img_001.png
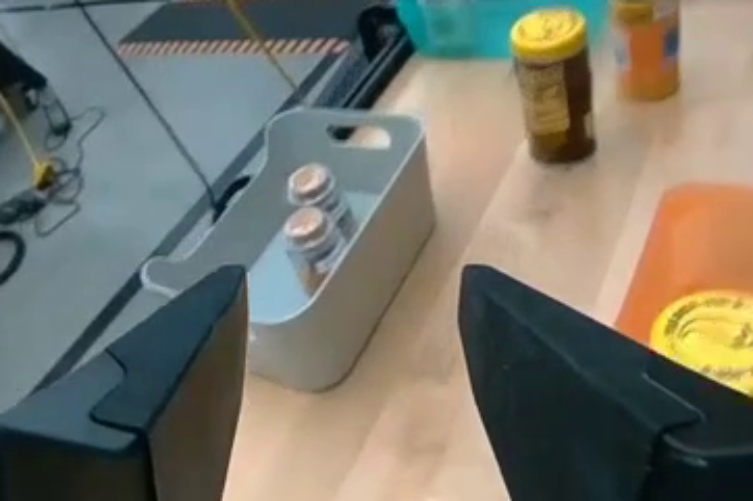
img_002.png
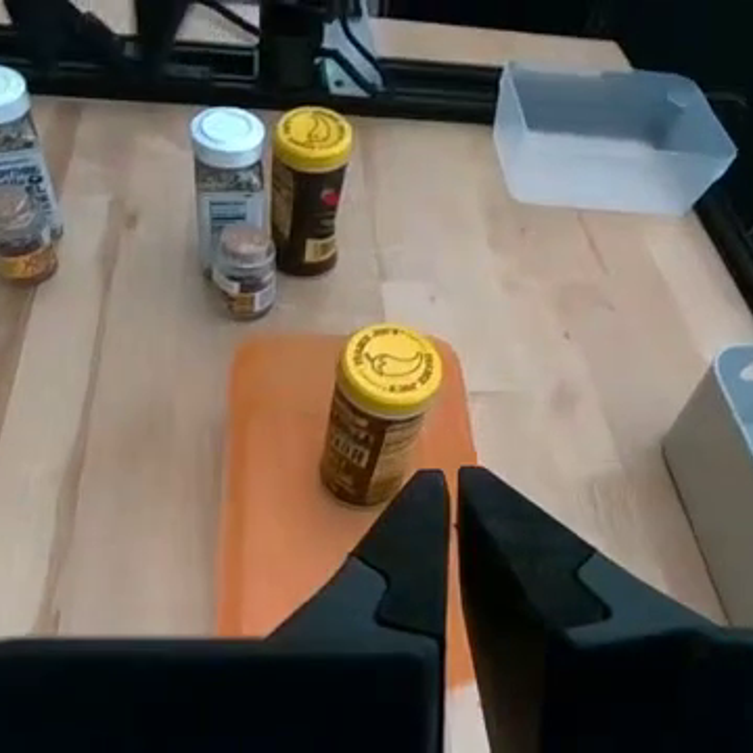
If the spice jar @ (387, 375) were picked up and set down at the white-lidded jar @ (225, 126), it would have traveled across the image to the left.
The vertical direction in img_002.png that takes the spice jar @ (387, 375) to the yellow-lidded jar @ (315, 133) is up.
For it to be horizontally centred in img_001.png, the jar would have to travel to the left.
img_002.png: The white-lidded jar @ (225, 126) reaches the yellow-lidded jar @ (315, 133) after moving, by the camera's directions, 5.3 cm to the right, 0.1 cm down and 0.8 cm forward.
